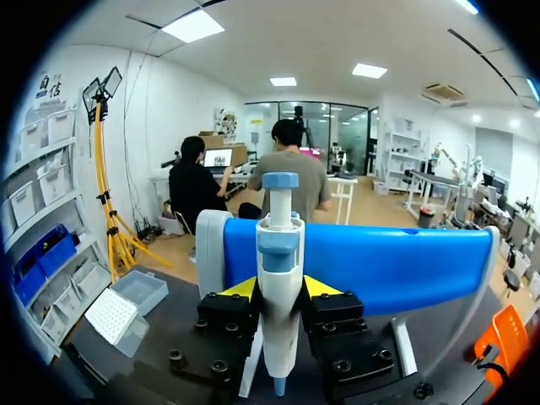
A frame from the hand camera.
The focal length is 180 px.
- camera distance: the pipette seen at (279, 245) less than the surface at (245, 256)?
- Yes
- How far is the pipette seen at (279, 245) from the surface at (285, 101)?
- 593 centimeters
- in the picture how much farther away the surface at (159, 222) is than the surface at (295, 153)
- 92 centimeters
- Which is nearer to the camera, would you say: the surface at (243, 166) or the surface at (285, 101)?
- The surface at (243, 166)
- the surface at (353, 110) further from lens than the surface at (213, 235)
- Yes
